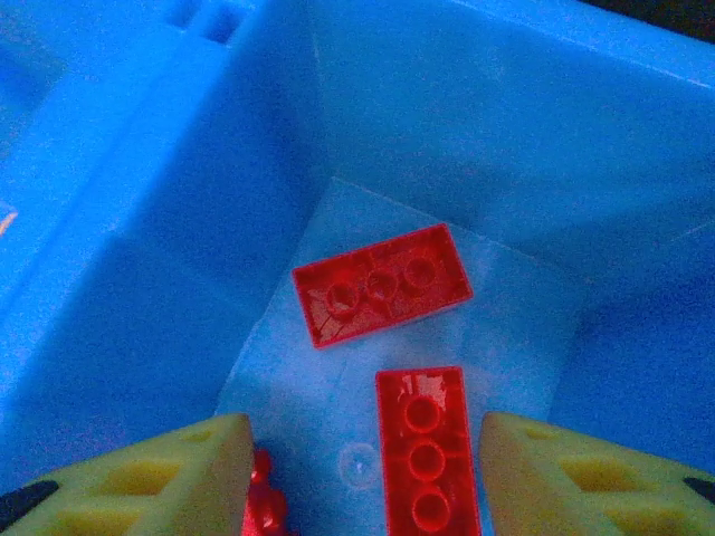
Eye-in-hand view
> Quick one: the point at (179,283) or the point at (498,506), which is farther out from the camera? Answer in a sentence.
As for the point at (498,506) and the point at (179,283), the farther away is the point at (179,283).
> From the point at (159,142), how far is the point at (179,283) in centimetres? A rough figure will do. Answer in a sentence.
Measured in 3D, the distance from the point at (159,142) to the point at (179,283) is 4 centimeters.
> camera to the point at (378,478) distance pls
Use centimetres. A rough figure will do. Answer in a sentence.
From where the picture was taken, the point at (378,478) is about 17 centimeters away.
